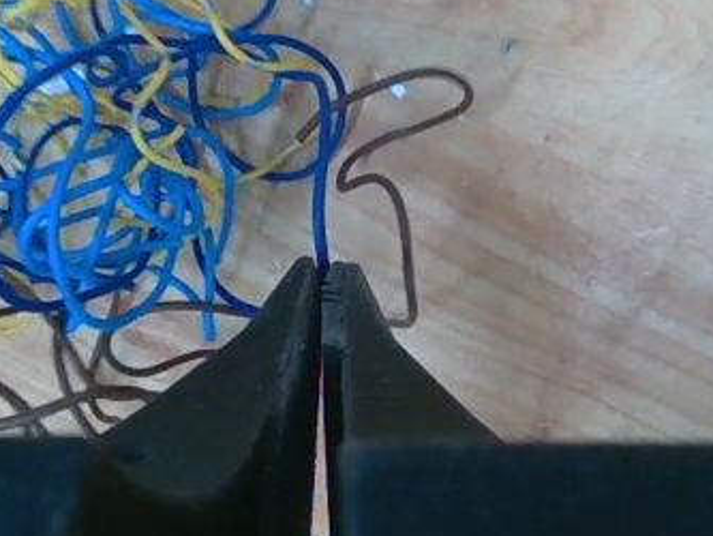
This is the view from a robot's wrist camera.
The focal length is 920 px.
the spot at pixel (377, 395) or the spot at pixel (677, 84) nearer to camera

spot at pixel (377, 395)

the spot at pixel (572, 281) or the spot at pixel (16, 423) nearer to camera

spot at pixel (572, 281)

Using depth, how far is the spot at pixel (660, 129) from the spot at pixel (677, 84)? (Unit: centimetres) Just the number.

1.0

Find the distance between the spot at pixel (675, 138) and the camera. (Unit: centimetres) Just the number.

18.5

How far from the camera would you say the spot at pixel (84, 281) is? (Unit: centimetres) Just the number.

19.9

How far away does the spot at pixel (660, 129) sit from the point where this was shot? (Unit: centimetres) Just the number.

18.5

